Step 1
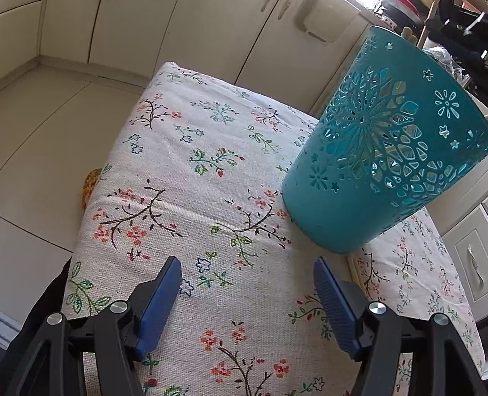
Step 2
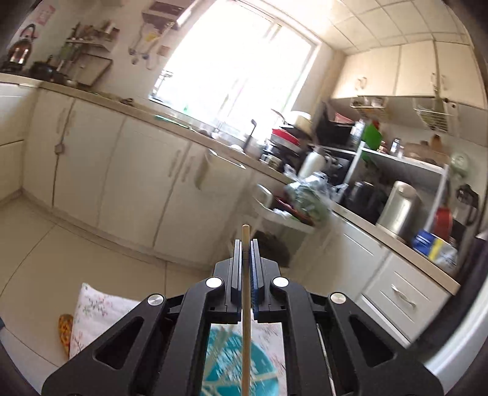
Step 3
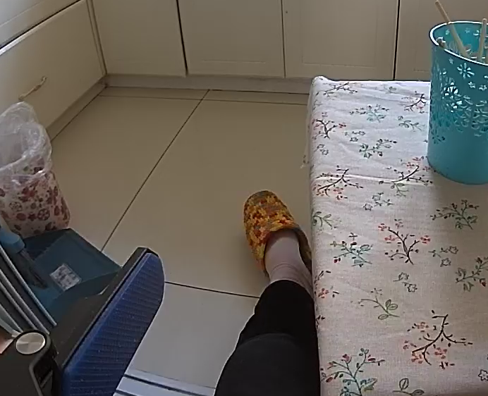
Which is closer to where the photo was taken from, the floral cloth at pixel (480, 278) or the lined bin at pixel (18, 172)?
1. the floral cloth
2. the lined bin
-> 1
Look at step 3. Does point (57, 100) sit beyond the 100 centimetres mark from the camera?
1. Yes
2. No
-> 1
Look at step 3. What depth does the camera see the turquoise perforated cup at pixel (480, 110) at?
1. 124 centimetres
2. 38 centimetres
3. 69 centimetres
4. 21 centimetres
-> 2
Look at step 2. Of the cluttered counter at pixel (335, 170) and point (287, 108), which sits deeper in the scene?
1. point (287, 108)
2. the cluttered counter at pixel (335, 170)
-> 1
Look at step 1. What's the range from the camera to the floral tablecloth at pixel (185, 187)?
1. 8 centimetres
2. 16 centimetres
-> 2
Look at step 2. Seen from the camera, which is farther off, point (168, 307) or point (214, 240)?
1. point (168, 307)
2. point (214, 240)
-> 2
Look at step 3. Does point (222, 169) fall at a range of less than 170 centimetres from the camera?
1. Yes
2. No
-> 1
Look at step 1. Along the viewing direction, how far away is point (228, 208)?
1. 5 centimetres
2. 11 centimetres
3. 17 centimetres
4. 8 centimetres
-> 3
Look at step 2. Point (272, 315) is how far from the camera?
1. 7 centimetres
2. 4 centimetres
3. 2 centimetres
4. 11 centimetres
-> 1
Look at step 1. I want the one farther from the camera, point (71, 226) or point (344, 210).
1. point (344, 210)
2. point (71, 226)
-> 2
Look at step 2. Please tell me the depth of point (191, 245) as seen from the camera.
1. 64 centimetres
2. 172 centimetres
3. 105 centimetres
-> 3
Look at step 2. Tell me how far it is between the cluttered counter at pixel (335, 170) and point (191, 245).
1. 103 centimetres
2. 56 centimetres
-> 1
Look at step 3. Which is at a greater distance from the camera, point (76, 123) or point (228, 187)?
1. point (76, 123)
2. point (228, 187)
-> 1
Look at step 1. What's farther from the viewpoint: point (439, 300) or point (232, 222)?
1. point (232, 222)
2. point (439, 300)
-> 2
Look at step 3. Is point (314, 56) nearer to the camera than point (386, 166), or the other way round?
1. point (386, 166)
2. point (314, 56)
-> 1
